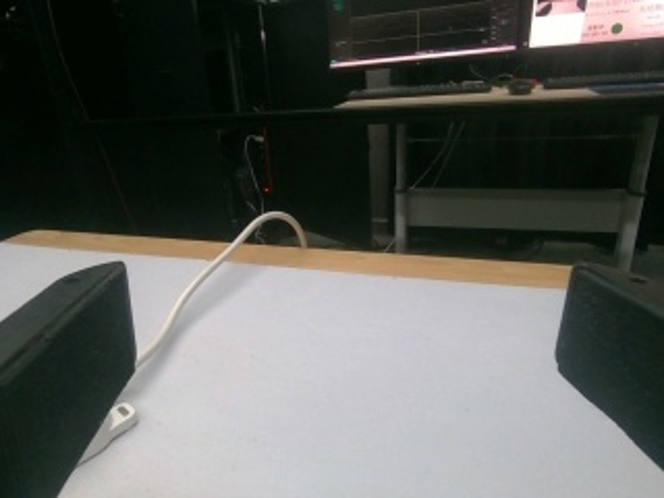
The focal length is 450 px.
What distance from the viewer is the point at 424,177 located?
2086 millimetres

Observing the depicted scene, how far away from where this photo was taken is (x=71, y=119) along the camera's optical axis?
1431 millimetres

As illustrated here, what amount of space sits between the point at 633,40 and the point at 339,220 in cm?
131.5

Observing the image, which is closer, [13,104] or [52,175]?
[13,104]

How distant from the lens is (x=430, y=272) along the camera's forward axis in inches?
18.02

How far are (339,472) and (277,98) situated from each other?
7.073ft

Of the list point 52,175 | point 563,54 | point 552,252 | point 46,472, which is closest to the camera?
point 46,472

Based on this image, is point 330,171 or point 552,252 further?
point 330,171

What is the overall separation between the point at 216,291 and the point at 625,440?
31.5 centimetres

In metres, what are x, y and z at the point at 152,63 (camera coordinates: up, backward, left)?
(0.655, -1.535, 0.633)

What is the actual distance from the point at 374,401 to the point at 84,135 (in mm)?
1563

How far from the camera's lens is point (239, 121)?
1170 millimetres

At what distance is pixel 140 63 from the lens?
1.469 metres

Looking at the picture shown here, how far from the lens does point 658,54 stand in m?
1.573

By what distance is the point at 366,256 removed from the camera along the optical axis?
0.510 meters

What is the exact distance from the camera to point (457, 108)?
41.87 inches

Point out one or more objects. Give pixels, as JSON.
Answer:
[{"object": "cord", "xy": [198, 281]}]

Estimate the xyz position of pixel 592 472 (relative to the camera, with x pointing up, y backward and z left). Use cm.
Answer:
(-10.5, -22.2, -12.2)
